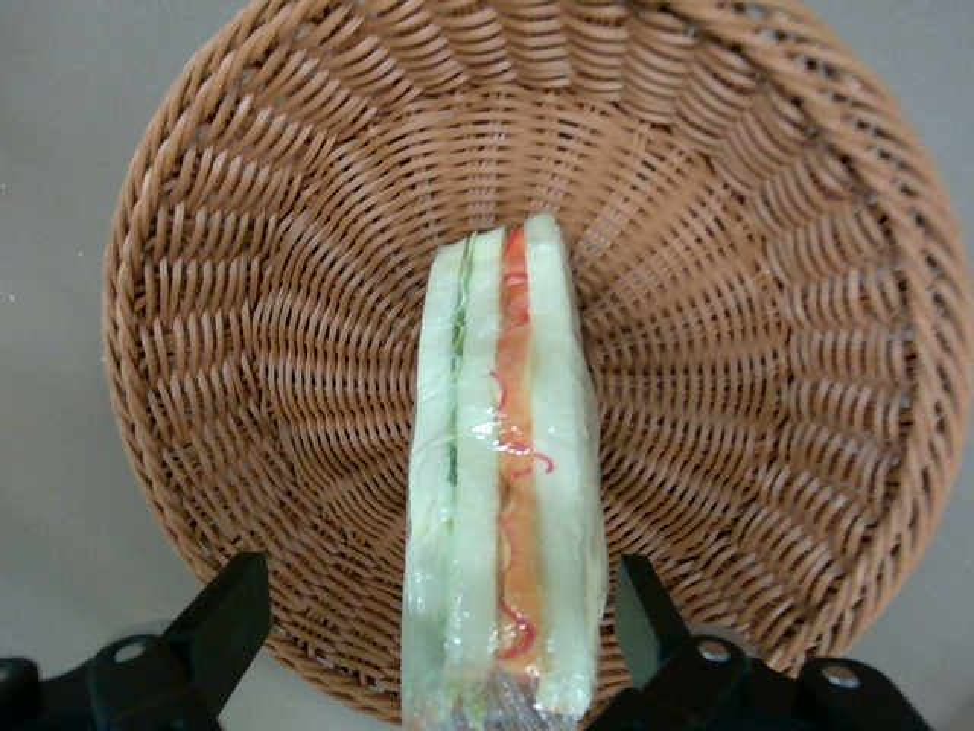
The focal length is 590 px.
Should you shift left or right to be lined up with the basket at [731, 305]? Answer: Right, no doubt.
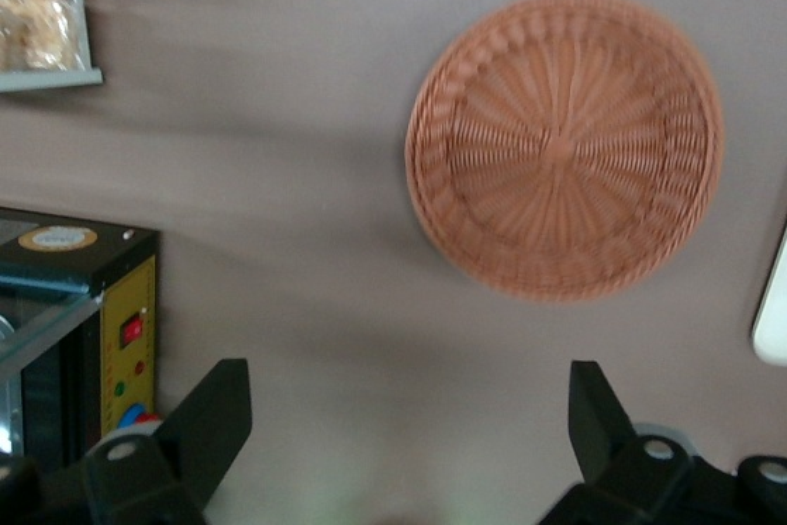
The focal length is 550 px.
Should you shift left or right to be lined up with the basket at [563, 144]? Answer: Right, no doubt.
